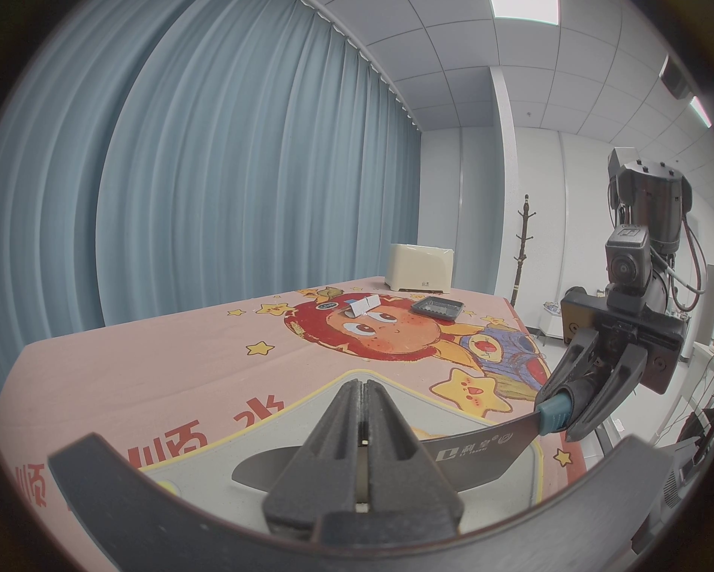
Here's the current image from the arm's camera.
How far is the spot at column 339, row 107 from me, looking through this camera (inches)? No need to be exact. 45 inches
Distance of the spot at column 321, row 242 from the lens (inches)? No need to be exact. 52 inches
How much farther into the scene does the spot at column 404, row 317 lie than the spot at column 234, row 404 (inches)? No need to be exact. 10 inches
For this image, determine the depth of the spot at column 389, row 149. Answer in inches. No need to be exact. 71 inches
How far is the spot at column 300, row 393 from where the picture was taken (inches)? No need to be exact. 7 inches
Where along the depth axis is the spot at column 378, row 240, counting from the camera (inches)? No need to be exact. 76 inches
